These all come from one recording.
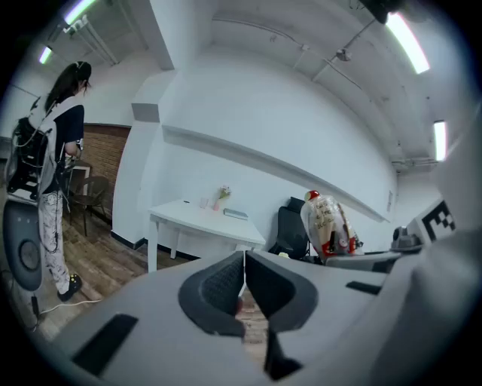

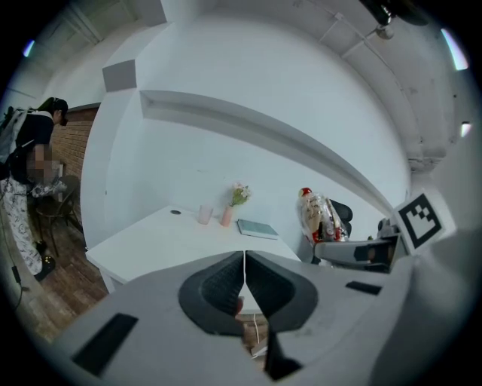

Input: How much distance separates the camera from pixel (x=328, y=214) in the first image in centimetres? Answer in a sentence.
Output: The camera is 13.7 centimeters from pixel (x=328, y=214) in the first image.
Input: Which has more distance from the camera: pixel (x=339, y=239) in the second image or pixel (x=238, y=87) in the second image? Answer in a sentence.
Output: Pixel (x=238, y=87) in the second image is the more distant one.
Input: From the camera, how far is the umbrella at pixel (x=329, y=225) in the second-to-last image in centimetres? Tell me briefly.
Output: Estimated at 13.0 centimeters.
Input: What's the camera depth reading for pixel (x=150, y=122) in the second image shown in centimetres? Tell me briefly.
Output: About 64.4 centimeters.
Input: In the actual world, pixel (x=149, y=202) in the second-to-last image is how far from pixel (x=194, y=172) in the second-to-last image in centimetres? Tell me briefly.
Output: ~69.1 centimeters
